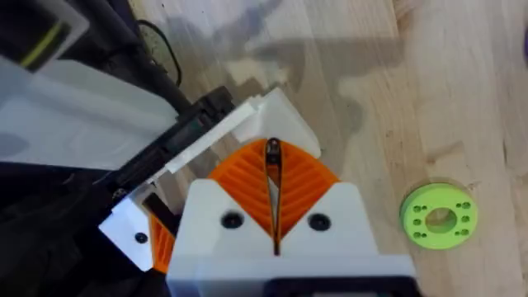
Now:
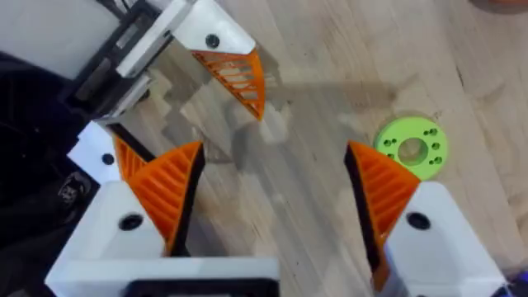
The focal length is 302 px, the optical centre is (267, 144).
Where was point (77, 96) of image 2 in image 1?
[119, 181]
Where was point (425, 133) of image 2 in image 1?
[457, 205]
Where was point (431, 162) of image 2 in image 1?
[456, 233]
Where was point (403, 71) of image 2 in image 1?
[447, 138]
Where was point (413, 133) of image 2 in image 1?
[445, 203]
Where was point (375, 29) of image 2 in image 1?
[427, 91]
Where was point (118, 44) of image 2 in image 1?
[173, 139]
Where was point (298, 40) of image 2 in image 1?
[343, 90]
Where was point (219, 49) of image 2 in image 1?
hidden
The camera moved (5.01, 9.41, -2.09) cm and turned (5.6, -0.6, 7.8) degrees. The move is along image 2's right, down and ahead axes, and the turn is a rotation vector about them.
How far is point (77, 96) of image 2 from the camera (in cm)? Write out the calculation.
In image 1: (119, 181)
Lens distortion: small
Corrected for the turn = (119, 181) rotated by (-5.6, 0.6, -7.8) degrees = (128, 231)
Parallax in y = 231 - 96 = 135 px
Pixels from centre = 231 - 144 = 87 px
Depth = (focal length * move down - pixels from centre * move ahead) / parallax = (302 * 9.41 - 87 * (-2.09)) / 135 = (2841.82 - (-181.83)) / 135 = 3023.65 / 135 = 22.4 cm
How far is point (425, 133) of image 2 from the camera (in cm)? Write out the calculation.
In image 1: (457, 205)
Lens distortion: small
Corrected for the turn = (457, 205) rotated by (-5.6, 0.6, -7.8) degrees = (474, 209)
Parallax in y = 209 - 133 = 76 px
Pixels from centre = 209 - 144 = 65 px
Depth = (focal length * move down - pixels from centre * move ahead) / parallax = (302 * 9.41 - 65 * (-2.09)) / 76 = (2841.82 - (-135.85)) / 76 = 2977.67 / 76 = 39.2 cm
